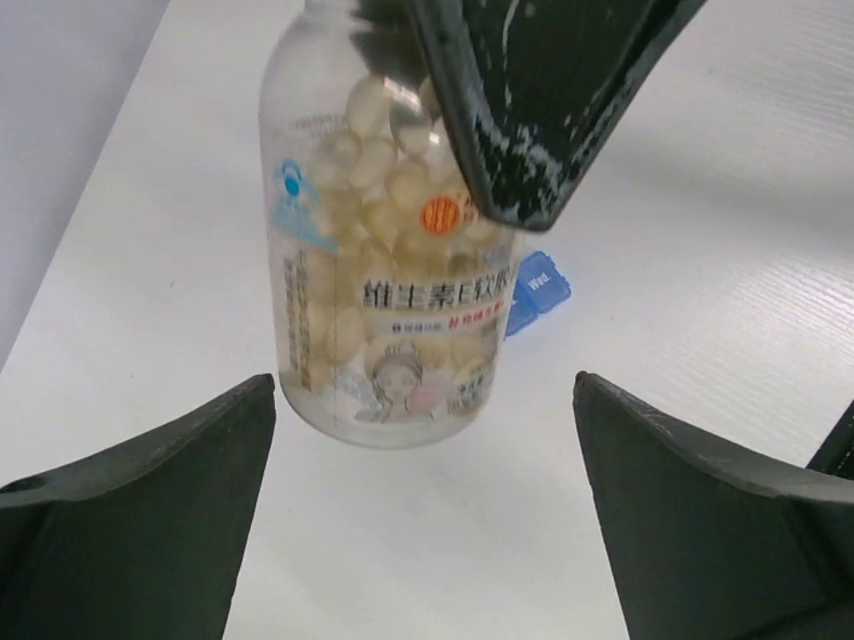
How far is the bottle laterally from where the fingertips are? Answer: The arm's lateral step to align the jaws with the bottle is 0.005 m to the left.
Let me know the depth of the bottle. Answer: The camera is separated from the bottle by 0.093 m.
